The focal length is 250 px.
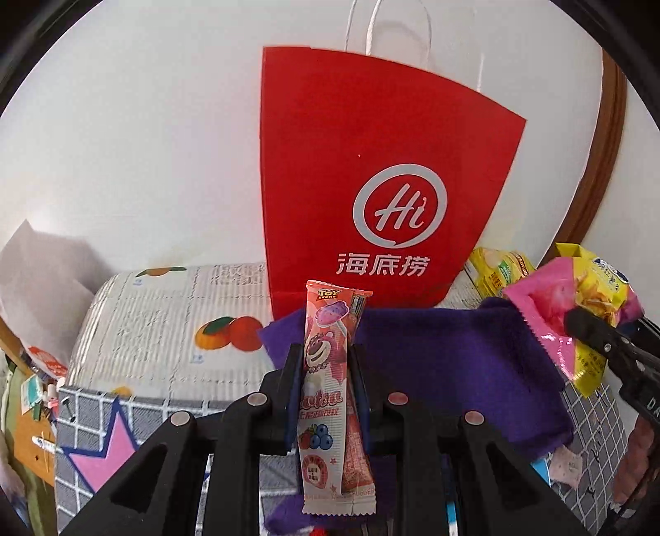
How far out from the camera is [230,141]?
238 mm

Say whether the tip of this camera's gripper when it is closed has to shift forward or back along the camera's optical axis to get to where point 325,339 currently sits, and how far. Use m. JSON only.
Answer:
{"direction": "back", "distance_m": 0.022}

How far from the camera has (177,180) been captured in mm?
253

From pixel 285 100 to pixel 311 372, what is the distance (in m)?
0.154

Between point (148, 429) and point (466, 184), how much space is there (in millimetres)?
372

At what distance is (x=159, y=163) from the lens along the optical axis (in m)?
0.230

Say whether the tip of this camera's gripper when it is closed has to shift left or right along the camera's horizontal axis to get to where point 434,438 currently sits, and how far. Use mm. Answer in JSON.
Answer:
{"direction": "right", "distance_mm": 30}

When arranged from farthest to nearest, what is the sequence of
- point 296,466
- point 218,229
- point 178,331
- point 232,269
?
point 232,269, point 218,229, point 178,331, point 296,466

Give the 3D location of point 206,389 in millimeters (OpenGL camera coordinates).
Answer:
(-119, -103, -220)

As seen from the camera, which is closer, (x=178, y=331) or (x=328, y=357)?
(x=328, y=357)

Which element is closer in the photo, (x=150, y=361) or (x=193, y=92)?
(x=193, y=92)

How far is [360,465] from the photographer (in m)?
0.074

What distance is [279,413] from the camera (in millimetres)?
72

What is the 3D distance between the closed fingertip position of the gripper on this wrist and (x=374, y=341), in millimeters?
152

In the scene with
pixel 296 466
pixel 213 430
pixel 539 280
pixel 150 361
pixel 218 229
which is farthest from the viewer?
pixel 218 229

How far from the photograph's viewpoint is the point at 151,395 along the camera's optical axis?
0.198 meters

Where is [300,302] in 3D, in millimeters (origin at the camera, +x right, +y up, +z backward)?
(-27, -16, -269)

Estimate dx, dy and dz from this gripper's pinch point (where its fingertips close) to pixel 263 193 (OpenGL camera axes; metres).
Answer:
(-0.045, 0.104, -0.044)

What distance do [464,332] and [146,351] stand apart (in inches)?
15.40

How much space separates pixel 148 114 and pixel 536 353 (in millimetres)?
570

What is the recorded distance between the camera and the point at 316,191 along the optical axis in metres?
0.179

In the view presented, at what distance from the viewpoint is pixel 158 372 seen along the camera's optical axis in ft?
0.725

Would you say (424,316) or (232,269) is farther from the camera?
(232,269)

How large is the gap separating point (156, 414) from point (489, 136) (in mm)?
393

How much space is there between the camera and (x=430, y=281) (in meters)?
0.273

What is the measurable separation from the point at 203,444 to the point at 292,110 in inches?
6.88

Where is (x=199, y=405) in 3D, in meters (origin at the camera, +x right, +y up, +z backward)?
(-0.122, -0.114, -0.204)
